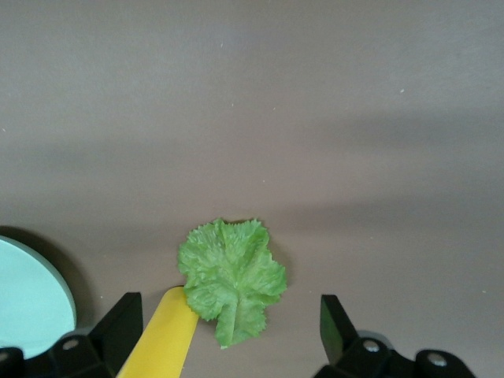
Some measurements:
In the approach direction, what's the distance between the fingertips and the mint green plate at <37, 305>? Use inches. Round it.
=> 8 in
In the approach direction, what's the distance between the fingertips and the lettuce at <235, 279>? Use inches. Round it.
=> 6 in
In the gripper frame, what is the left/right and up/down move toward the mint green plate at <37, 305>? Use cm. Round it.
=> left 25 cm and down 10 cm
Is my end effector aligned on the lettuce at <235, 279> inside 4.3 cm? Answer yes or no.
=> no
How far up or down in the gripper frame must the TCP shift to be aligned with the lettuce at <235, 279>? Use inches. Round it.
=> down 2 in
